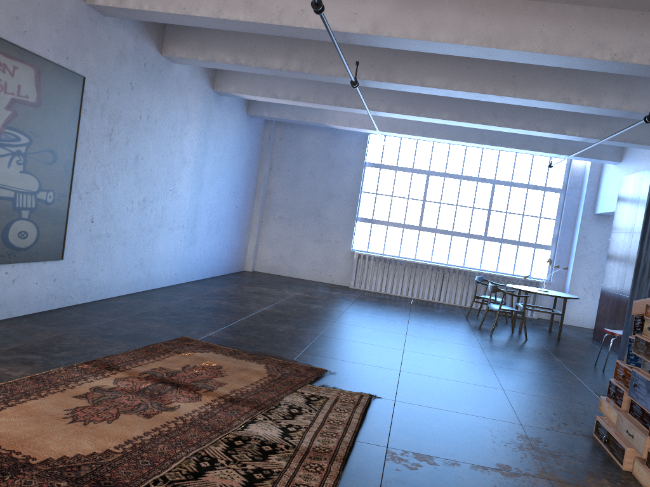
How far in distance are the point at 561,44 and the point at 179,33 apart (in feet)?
17.1

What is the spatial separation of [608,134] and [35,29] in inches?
322

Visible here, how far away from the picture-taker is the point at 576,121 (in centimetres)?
923

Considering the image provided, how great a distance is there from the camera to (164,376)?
4.59 m

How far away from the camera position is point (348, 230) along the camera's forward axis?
1338cm

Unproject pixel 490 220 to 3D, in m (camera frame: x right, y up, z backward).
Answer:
(3.30, 0.81, -13.05)

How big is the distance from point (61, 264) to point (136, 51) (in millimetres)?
2970

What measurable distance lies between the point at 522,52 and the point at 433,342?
4081mm

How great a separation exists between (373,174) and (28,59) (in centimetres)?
870

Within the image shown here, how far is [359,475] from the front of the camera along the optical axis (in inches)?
134

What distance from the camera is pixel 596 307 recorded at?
1233 centimetres

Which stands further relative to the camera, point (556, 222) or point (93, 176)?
point (556, 222)

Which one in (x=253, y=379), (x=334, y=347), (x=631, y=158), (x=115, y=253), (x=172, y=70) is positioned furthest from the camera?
(x=631, y=158)

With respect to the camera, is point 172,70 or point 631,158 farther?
point 631,158

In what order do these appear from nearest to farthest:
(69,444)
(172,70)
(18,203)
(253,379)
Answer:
(69,444)
(253,379)
(18,203)
(172,70)

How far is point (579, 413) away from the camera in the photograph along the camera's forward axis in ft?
17.9

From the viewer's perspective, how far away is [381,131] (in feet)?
38.1

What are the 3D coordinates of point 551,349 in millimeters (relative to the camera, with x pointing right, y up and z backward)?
(3198, -1486, -8880)

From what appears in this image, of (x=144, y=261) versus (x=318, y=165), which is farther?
(x=318, y=165)

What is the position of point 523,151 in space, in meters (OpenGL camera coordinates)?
(3.53, 2.12, -11.39)

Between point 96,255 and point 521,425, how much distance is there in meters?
5.49

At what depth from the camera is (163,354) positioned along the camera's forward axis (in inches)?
206

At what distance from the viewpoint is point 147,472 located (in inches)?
118
